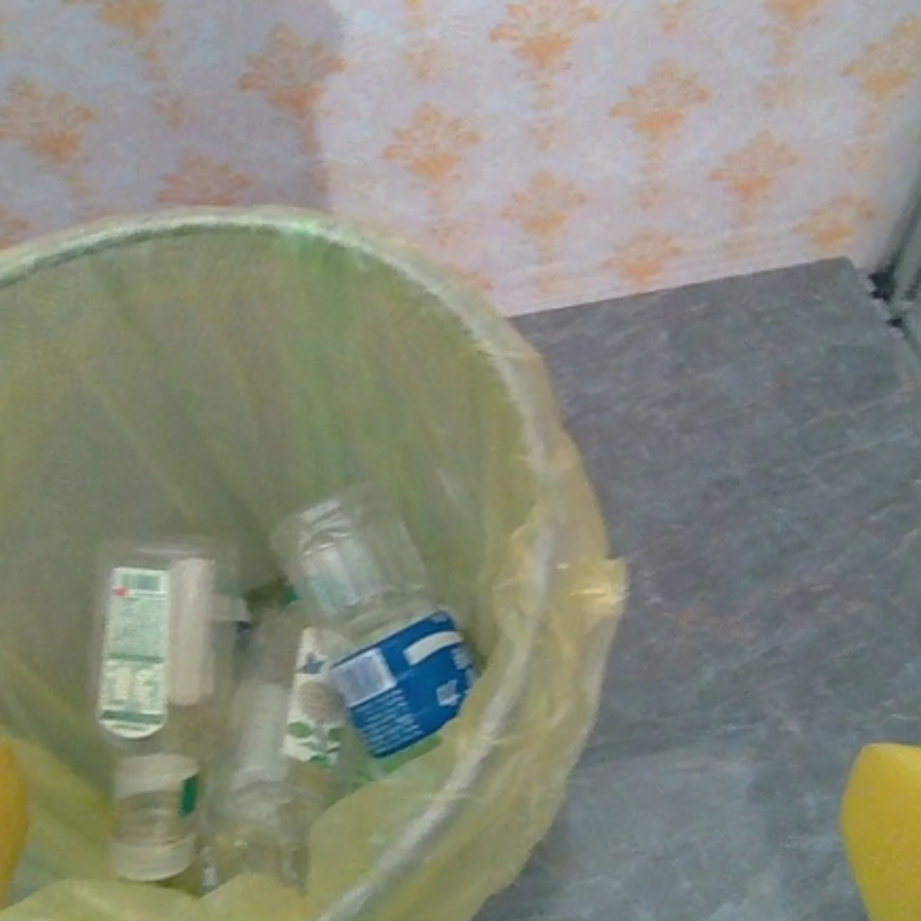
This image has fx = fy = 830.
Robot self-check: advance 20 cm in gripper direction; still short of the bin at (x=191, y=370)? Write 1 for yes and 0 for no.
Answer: 1
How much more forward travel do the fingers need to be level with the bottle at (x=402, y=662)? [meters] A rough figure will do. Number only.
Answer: 0.22
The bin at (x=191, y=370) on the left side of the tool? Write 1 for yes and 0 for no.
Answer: 1
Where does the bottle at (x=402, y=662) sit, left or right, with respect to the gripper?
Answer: left
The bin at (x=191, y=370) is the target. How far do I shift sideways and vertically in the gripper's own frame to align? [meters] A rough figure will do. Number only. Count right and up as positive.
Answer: -0.10, -0.04
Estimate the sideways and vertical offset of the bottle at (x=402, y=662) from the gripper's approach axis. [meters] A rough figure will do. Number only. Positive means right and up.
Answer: -0.01, -0.16
